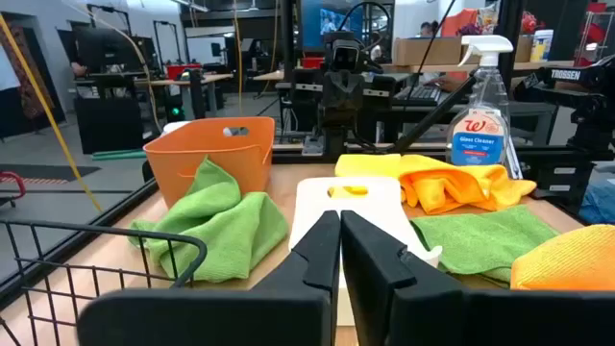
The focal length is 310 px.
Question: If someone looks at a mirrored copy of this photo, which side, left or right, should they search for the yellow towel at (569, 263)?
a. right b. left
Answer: b

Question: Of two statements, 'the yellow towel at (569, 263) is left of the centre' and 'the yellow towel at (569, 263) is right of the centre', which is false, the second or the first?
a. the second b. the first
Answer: b

